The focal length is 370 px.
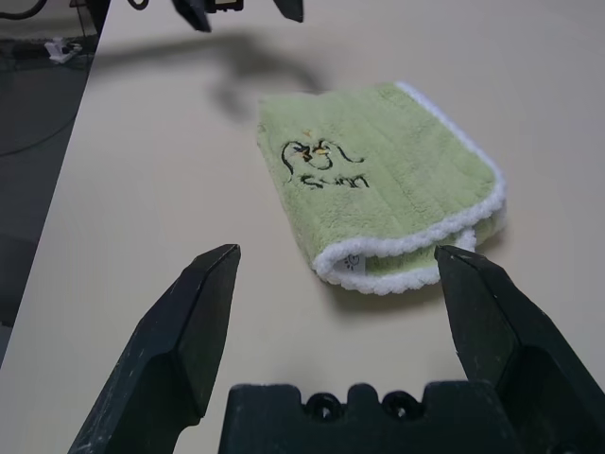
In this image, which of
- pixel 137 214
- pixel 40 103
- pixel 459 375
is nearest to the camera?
pixel 459 375

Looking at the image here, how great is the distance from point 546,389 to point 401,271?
0.408 ft

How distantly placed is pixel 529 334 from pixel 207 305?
0.075m

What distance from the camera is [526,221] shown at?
234 millimetres

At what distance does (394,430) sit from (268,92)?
321 mm

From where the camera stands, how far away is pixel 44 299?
192 mm

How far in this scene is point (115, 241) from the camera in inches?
8.60

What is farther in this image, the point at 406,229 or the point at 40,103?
the point at 40,103

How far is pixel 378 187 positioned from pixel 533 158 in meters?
0.152

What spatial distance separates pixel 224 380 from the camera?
0.166 m

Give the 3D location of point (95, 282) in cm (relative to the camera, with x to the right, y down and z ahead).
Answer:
(-10.9, 3.0, 19.9)

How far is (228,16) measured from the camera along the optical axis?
45.8 centimetres

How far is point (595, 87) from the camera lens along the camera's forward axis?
14.15 inches

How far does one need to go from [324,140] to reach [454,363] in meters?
0.150

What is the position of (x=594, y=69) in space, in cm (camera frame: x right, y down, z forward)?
(31.6, -16.7, 38.7)

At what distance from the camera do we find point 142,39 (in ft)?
1.352

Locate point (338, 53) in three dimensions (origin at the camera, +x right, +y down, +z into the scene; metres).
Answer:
(0.045, -0.185, 0.392)

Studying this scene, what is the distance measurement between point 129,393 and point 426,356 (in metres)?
0.146

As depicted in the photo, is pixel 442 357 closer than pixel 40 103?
Yes

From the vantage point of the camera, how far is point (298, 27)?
17.29 inches

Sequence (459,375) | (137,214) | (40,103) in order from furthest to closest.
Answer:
1. (40,103)
2. (137,214)
3. (459,375)

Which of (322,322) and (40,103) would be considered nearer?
(322,322)

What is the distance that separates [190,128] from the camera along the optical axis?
298 mm
